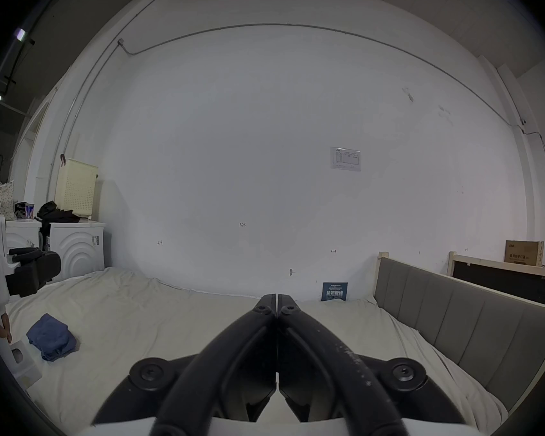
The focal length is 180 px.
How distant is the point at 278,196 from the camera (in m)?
1.182

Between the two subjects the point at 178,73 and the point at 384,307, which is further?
the point at 178,73

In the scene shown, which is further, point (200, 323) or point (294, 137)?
point (294, 137)

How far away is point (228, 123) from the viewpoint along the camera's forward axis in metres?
1.219

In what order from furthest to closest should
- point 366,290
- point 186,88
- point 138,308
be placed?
1. point 186,88
2. point 366,290
3. point 138,308

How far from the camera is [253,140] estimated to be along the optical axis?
47.43 inches

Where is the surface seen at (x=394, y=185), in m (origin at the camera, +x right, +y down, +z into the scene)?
(0.902, -0.244, 1.141)

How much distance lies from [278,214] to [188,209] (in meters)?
0.639

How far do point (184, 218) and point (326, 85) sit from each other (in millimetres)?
1517

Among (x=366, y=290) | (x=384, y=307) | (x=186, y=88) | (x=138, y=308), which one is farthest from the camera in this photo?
(x=186, y=88)

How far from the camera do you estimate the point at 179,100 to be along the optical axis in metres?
1.256

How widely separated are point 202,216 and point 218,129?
644mm

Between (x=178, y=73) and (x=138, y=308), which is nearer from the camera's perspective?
(x=138, y=308)

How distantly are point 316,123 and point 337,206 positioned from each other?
0.626m

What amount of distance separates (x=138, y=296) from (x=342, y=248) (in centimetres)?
129.3

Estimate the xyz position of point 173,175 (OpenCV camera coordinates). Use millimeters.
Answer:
(-750, -315, 1228)

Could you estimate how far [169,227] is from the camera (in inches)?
47.79

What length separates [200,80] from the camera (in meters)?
1.253

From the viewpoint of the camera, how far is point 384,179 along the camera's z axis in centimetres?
114.7

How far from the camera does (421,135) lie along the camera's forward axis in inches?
44.70

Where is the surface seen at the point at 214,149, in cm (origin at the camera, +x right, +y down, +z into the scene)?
(-42.1, -48.9, 121.7)

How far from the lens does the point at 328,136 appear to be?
3.871ft

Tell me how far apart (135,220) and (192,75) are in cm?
140.8
